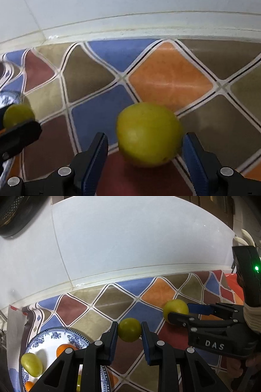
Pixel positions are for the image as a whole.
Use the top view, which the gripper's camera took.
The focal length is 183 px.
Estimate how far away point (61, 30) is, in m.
0.235
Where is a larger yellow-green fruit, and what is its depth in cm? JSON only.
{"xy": [149, 134], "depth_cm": 11.1}
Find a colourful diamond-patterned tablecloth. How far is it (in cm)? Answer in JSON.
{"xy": [246, 97], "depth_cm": 15.5}
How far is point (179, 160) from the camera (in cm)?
13.6
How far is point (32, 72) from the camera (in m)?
0.270
